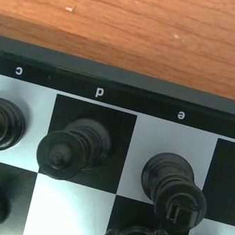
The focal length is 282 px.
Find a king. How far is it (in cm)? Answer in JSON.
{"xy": [175, 190], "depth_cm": 6.9}
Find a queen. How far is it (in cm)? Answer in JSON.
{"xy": [71, 147], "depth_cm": 6.9}
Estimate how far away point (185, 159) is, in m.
0.107
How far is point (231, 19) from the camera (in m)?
0.118
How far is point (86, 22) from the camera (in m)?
0.119
